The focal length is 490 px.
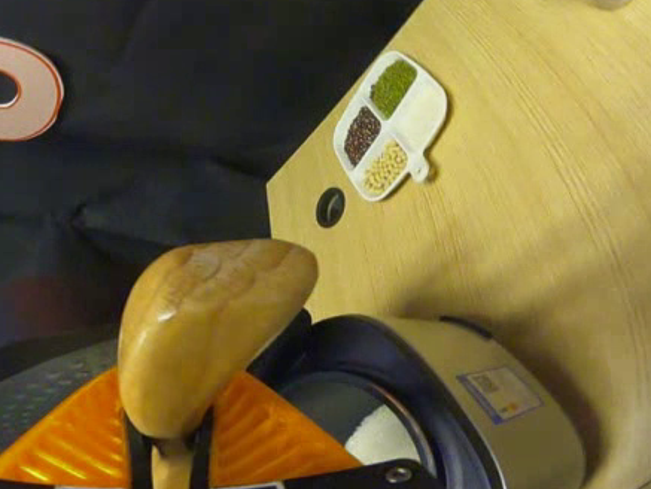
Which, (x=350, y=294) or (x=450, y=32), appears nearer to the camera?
(x=450, y=32)

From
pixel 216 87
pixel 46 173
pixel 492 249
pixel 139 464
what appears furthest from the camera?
pixel 46 173

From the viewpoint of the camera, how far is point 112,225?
78.5 cm

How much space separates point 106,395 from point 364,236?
47.7 cm

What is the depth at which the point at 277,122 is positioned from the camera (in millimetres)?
700

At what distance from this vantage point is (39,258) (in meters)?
0.765

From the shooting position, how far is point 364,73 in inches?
23.63

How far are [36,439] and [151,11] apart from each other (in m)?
0.539

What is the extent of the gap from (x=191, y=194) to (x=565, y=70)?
0.637 metres

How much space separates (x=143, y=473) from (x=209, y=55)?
580mm

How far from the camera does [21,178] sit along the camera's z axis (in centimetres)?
66.9

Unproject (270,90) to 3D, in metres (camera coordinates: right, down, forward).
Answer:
(-0.071, -0.242, 0.632)

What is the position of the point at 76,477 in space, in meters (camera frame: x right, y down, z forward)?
(-0.044, 0.059, 0.080)

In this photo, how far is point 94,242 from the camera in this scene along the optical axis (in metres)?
0.796

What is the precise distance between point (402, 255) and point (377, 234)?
57mm

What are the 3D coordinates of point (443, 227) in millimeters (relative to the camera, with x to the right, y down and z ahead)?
(117, -14, 464)

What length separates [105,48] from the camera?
498 millimetres

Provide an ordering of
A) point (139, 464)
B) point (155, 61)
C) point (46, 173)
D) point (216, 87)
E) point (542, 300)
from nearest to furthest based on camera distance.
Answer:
1. point (139, 464)
2. point (542, 300)
3. point (155, 61)
4. point (216, 87)
5. point (46, 173)

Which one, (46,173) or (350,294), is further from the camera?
(46,173)

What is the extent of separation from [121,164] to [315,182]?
1.066ft

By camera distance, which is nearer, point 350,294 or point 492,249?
point 492,249

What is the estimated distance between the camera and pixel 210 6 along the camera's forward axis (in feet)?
1.574

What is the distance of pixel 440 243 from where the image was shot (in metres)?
0.464
